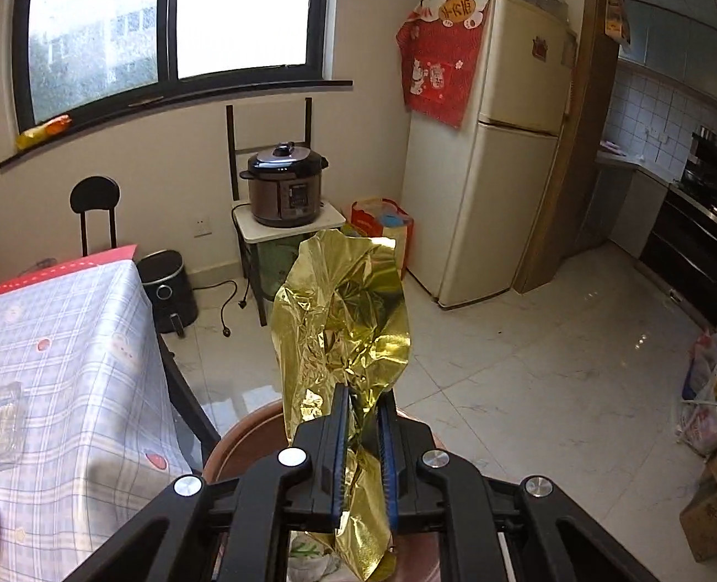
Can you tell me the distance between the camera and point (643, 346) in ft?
4.58

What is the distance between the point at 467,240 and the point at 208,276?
3.909ft

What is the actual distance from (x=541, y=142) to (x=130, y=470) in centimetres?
150.9

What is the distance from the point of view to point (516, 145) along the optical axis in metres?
1.09

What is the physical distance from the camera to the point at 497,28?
2.570 feet

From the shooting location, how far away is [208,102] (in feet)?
3.56

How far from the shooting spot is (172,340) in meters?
1.27

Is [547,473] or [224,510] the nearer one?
[224,510]

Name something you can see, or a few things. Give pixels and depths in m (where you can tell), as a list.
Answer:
- crumpled gold foil wrapper (343,324)
- chair (94,193): 0.795 m
- brown trash bin (240,446): 0.306 m

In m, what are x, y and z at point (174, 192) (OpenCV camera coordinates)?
(-0.768, -0.419, 1.233)

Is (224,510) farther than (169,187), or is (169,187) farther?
(169,187)

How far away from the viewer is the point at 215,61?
1089 mm

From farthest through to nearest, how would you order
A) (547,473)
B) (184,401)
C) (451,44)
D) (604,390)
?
(604,390), (451,44), (547,473), (184,401)

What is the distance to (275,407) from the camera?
0.34 m

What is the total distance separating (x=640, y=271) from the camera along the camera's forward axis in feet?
6.61

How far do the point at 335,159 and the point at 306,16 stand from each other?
0.72 meters

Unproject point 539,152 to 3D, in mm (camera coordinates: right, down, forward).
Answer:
(728, -567, 1156)

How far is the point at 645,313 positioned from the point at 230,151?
8.309 ft
